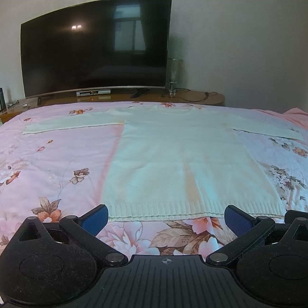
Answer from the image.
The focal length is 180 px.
[INFO] the sweater at x=178, y=161 or the low wooden stand at x=190, y=96 nearer camera: The sweater.
[INFO] the point at x=226, y=45 or the large dark TV at x=95, y=49 nearer camera: The large dark TV at x=95, y=49.
[INFO] the point at x=145, y=224 or the point at x=161, y=296 nearer camera: The point at x=161, y=296.
[INFO] the point at x=203, y=66 or the point at x=38, y=214 nearer camera: The point at x=38, y=214.
[INFO] the point at x=60, y=210 or the point at x=50, y=144 nearer camera: The point at x=60, y=210.
